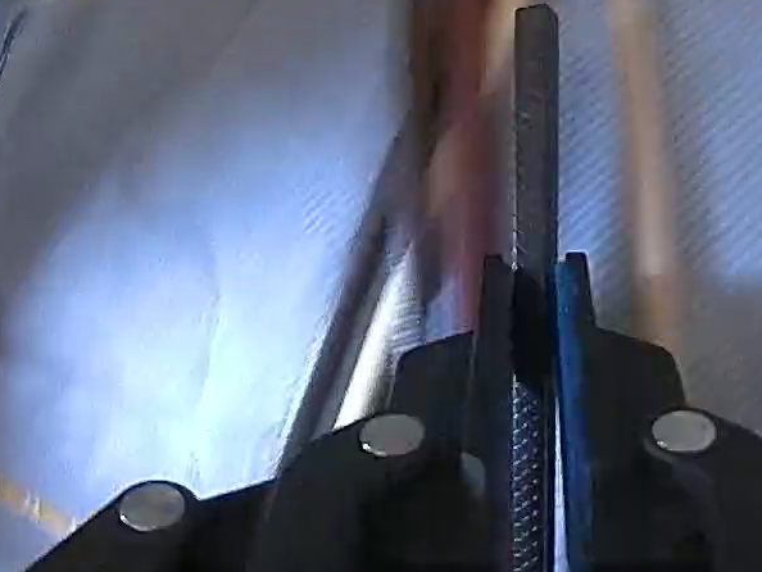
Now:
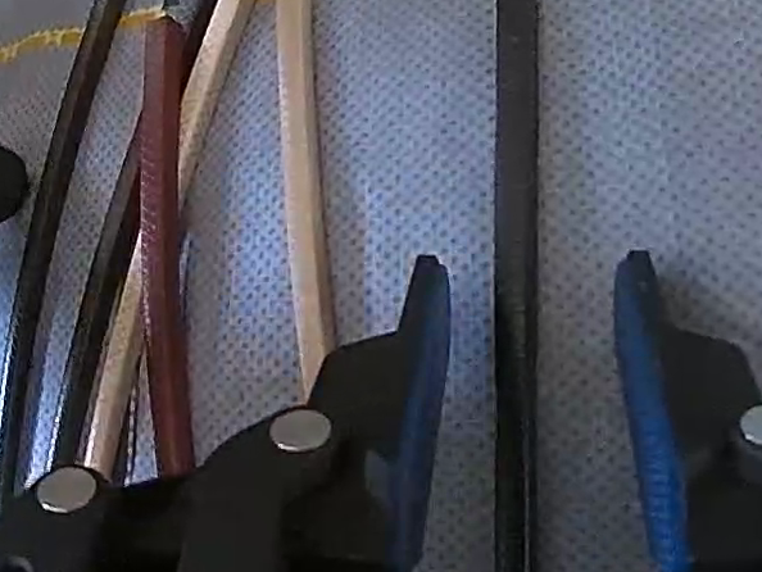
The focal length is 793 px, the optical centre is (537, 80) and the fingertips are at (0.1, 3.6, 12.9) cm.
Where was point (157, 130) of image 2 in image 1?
[462, 45]
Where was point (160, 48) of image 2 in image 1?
out of view
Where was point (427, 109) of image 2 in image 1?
out of view
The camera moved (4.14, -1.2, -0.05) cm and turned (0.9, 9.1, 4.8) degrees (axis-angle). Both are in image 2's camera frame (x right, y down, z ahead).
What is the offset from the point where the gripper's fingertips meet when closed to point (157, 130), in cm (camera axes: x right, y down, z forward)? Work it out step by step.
Same point in image 1: (462, 45)
Lens distortion: too large to triangulate
Estimated depth ≈ 15.8 cm
Right of the camera ≈ -8.3 cm
Down from the camera ≈ 1.1 cm
Offset = (right, down, depth) - fingertips = (-8.3, 1.1, 15.8) - (0.1, 3.6, 12.9) = (-8.4, -2.5, 2.9) cm
Between the fingers? no
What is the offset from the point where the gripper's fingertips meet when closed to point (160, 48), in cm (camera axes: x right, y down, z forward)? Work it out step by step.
Same point in image 1: out of view, so can't triangulate
Estimated depth ≈ 16.7 cm
Right of the camera ≈ -8.6 cm
Down from the camera ≈ -0.7 cm
Offset = (right, down, depth) - fingertips = (-8.6, -0.7, 16.7) - (0.1, 3.6, 12.9) = (-8.7, -4.3, 3.8) cm
Between the fingers? no
